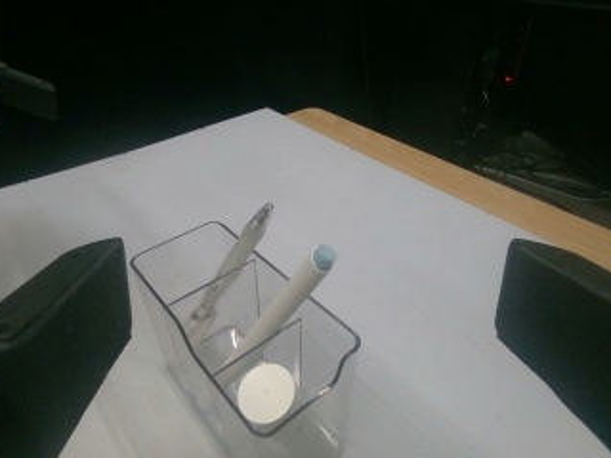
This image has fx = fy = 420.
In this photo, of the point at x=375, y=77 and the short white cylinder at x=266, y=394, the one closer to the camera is the short white cylinder at x=266, y=394.
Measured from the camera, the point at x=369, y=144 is 63 cm away.
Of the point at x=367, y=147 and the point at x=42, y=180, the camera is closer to the point at x=42, y=180.
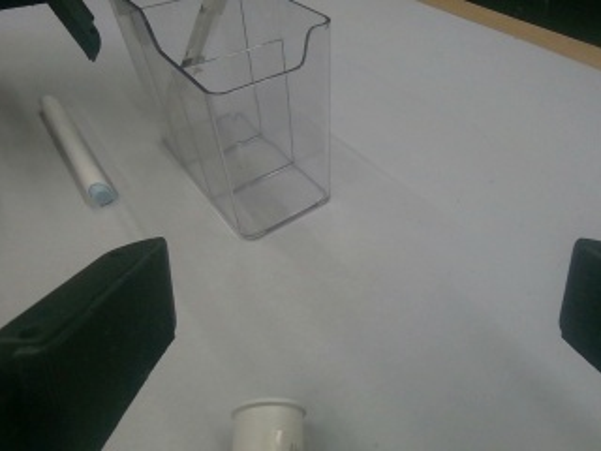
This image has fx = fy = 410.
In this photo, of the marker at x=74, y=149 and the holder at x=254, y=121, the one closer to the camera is the holder.
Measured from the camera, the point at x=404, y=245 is 22 cm away.
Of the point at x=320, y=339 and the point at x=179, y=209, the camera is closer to the point at x=320, y=339.
